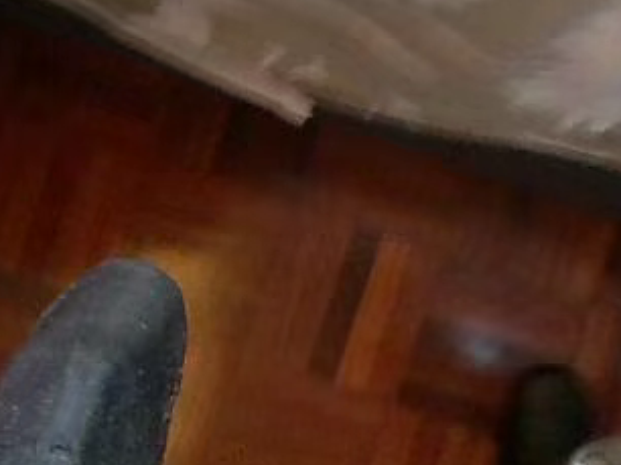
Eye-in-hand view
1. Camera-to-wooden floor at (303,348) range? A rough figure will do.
~66 cm.
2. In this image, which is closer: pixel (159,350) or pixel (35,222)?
Pixel (159,350).
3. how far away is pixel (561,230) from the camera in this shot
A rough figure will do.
~65 cm.
